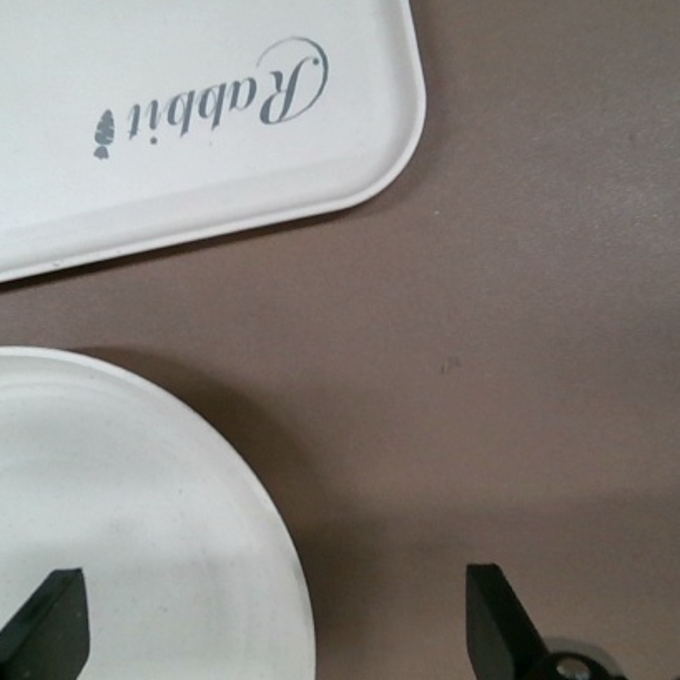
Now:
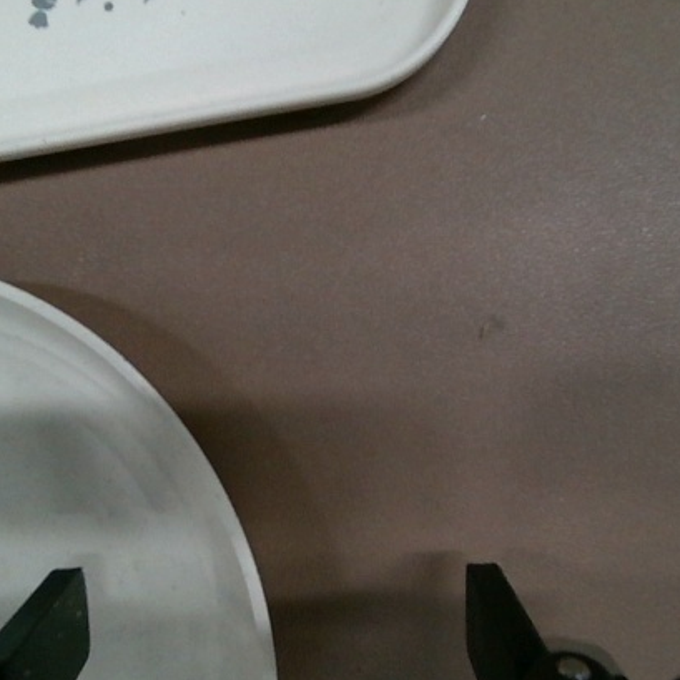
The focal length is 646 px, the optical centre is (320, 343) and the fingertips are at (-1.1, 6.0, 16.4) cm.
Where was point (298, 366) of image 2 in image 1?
[312, 399]
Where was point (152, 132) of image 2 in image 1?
[193, 238]
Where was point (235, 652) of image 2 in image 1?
[270, 582]
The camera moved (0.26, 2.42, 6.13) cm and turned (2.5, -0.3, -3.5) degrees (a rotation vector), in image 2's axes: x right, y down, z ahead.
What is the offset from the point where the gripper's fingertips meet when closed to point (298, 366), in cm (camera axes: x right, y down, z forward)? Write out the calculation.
In image 1: (312, 399)
Lens distortion: small
Without the rotation = (312, 399) rotated by (-2.5, 0.3, 3.5) degrees = (311, 427)
Parallax in y = 427 − 366 = 61 px
Pixels from centre = 427 − 343 = 84 px
Depth = (focal length × move down − pixels from centre × move ahead) ÷ parallax = (646 × 2.42 − 84 × 6.13) ÷ 61 = (1563.32 − 514.92) ÷ 61 = 1048.4 ÷ 61 = 17.2 cm
Right of the camera = (x − centre x) × depth ÷ focal length = (298 − 320) × 17.2 ÷ 646 = -0.6 cm
Down from the camera = (y − centre y) × depth ÷ focal length = (366 − 343) × 17.2 ÷ 646 = 0.6 cm
From the fingertips = (right, down, depth) − fingertips = (-0.6, 0.6, 17.2) − (-1.1, 6.0, 16.4) = (0.5, -5.4, 0.8) cm
Would closing now pinch that exact spot? no
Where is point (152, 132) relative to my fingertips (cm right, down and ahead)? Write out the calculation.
In image 1: (193, 238)
Lens distortion: small
Without the rotation = (193, 238) rotated by (-2.5, 0.3, 3.5) degrees = (203, 259)
Parallax in y = 259 − 132 = 127 px
Pixels from centre = 259 − 343 = -84 px
Depth = (focal length × move down − pixels from centre × move ahead) ÷ parallax = (646 × 2.42 − (-84) × 6.13) ÷ 127 = (1563.32 − (-514.92)) ÷ 127 = 2078.24 ÷ 127 = 16.4 cm
Right of the camera = (x − centre x) × depth ÷ focal length = (152 − 320) × 16.4 ÷ 646 = -4.3 cm
Down from the camera = (y − centre y) × depth ÷ focal length = (132 − 343) × 16.4 ÷ 646 = -5.4 cm
From the fingertips = (right, down, depth) − fingertips = (-4.3, -5.4, 16.4) − (-1.1, 6.0, 16.4) = (-3.2, -11.4, 0.0) cm
Would closing now pinch that exact spot? no
